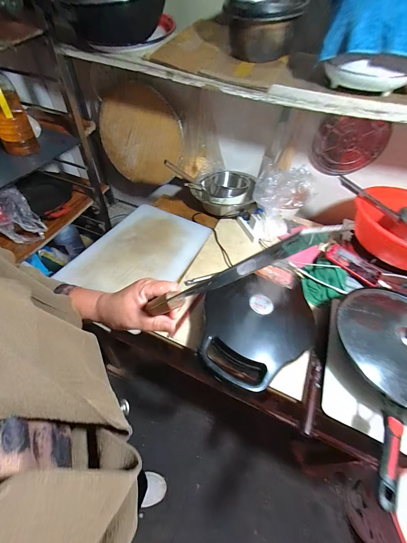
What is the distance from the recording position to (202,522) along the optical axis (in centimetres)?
98.4

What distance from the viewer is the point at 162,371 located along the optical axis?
1285 millimetres

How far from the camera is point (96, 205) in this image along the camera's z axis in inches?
49.73

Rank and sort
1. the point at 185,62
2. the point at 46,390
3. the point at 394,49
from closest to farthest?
the point at 46,390 < the point at 394,49 < the point at 185,62

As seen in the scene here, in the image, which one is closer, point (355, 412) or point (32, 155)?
point (355, 412)

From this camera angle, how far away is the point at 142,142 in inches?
42.37

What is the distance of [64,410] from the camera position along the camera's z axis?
8.15 inches

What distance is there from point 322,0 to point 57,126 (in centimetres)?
102.3

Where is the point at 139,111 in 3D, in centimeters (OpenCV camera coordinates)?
(-27.6, -69.2, 98.9)

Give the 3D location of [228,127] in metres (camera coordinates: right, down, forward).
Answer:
(0.107, -0.624, 1.003)

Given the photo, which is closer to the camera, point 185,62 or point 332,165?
point 185,62

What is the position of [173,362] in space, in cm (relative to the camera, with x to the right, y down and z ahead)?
(-10.1, 30.3, 80.3)

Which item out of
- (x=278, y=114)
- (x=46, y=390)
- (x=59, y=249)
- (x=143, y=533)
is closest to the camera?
(x=46, y=390)

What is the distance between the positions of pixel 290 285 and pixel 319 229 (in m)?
0.41

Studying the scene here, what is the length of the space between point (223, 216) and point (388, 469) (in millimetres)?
849

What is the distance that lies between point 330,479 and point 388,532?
8.56 inches

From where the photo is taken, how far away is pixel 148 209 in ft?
3.38

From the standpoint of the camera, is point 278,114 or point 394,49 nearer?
point 394,49

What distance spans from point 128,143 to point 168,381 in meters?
1.22

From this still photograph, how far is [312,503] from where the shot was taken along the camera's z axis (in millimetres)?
1054

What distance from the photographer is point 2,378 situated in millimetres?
178

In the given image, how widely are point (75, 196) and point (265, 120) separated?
97.7cm

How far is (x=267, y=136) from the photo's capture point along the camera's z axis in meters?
0.97
